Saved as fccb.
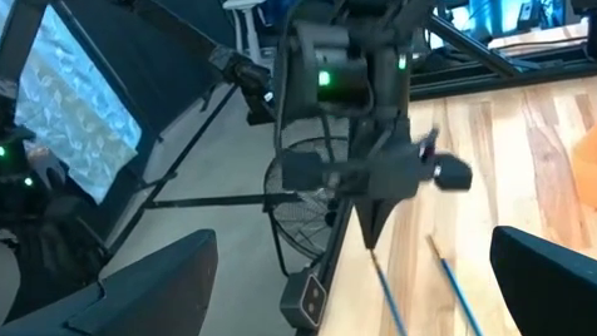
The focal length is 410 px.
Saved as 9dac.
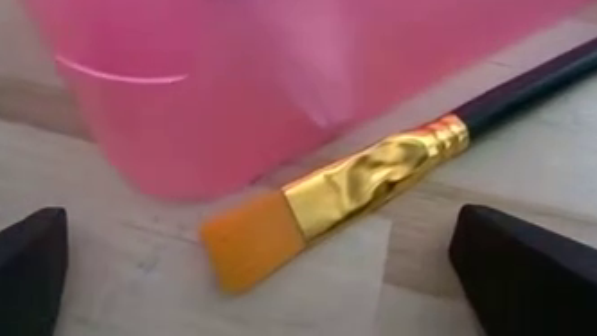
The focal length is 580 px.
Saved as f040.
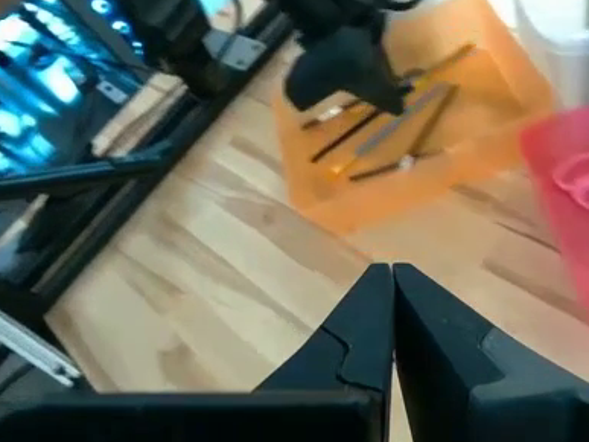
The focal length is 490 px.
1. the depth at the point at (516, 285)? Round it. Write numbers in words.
Forty centimetres.
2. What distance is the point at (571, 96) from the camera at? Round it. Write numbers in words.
Thirty-eight centimetres.
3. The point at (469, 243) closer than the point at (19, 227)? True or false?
True.
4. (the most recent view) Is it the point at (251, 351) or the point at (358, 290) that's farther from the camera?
The point at (251, 351).
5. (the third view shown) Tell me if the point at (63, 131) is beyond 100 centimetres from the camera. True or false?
True.
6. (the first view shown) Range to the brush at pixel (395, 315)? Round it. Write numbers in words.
Forty-two centimetres.
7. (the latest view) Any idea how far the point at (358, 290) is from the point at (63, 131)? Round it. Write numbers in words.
Two hundred fifty-eight centimetres.
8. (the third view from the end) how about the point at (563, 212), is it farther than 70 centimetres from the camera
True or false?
False.
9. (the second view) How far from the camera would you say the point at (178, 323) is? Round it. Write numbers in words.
Ten centimetres.
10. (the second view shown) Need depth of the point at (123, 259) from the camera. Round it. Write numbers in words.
Eleven centimetres.
